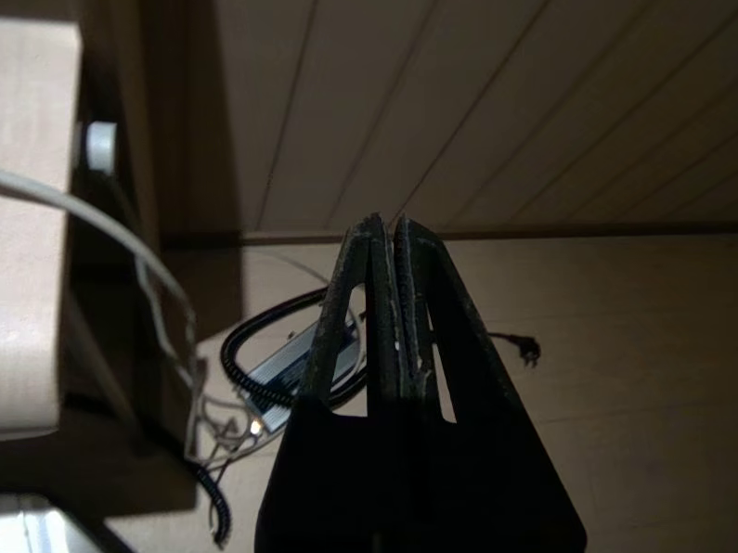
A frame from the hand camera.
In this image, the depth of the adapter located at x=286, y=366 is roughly 100.9 cm.
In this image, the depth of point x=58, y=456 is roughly 92.6 cm.
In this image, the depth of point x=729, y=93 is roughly 81.3 cm.
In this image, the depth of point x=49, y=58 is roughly 31.9 cm.
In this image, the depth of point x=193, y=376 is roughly 97.9 cm.
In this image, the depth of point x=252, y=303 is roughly 104.1 cm.
